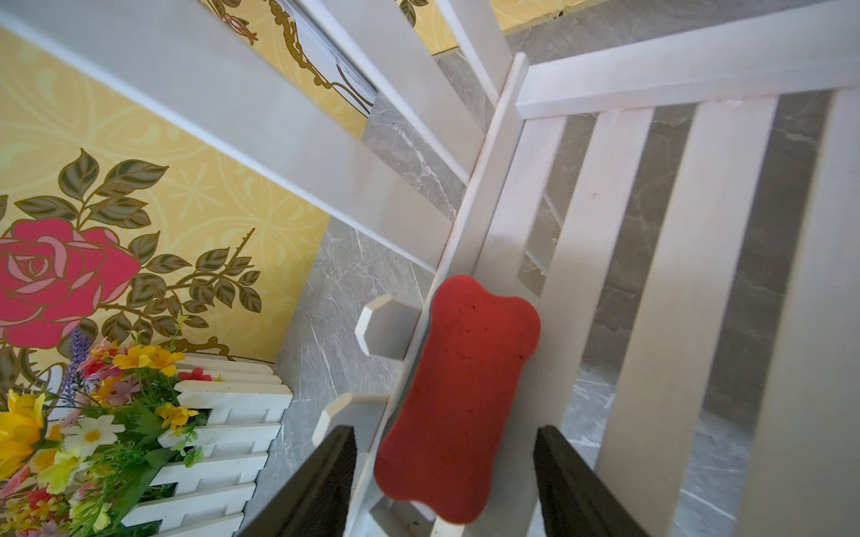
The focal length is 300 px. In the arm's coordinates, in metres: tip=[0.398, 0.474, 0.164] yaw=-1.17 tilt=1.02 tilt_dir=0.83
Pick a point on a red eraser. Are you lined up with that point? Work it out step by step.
Red eraser: pixel (440, 444)
Where the gripper would land if lowered vertically: (445, 442)
Gap right in the picture ≈ -0.003 m
Gap up in the picture ≈ -0.001 m
Picture right, in the arm's axes = (cos(yaw), sin(yaw)) = (cos(-1.17), sin(-1.17)) = (0.390, -0.921)
Picture up, in the arm's axes = (-sin(yaw), cos(yaw)) = (0.921, 0.390)
Move = gap right × picture right + gap up × picture up = -0.003 × (0.390, -0.921) + (-0.001) × (0.921, 0.390) = (-0.002, 0.002) m
New position = tip + move = (0.398, 0.474) + (-0.002, 0.002) = (0.396, 0.476) m
Distance to move = √((-0.002)² + 0.002²) = 0.003 m
Lined up (within 0.02 m)? 0.003 < 0.02, so yes
